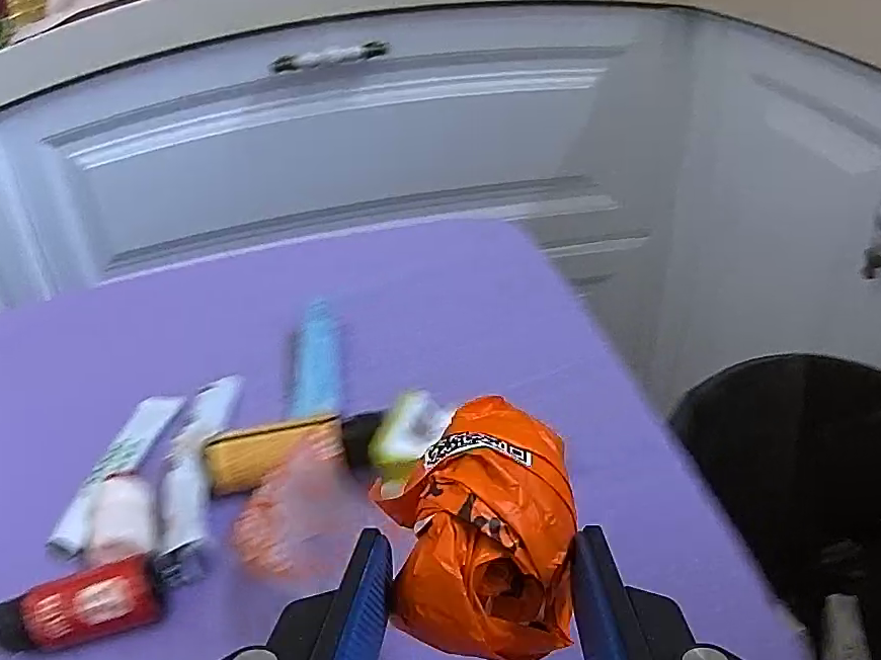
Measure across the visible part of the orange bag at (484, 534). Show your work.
True span ≈ 3.1 cm
Endpoints: (413, 547), (575, 518)
Apparent span = sqrt((575 - 413)^2 + (547 - 518)^2) = 165 px
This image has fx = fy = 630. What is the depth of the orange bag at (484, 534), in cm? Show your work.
Depth = focal length * true span / apparent span = 630 * 3.1 / 165 = 11.8 cm
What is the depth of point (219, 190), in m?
0.618
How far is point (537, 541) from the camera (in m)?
0.109
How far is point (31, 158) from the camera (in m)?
0.520
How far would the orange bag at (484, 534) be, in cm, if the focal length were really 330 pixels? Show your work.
Depth = focal length * true span / apparent span = 330 * 3.1 / 165 = 6.2 cm
